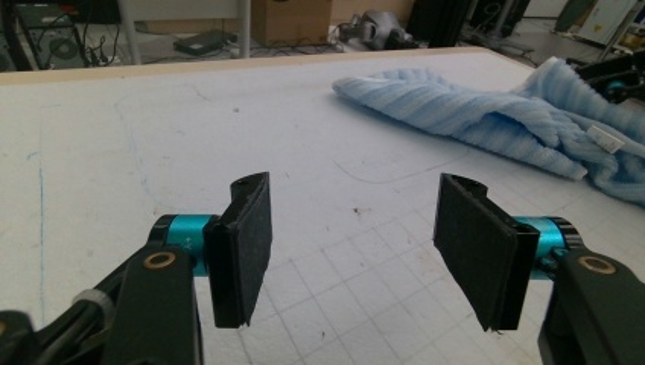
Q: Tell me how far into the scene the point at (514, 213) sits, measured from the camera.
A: Around 0.246 m.
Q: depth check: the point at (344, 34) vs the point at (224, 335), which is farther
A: I'd go with the point at (344, 34).
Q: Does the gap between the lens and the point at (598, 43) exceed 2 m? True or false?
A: True
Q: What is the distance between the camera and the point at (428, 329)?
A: Looks like 0.164 m.
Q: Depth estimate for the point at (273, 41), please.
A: Roughly 2.258 m from the viewpoint.
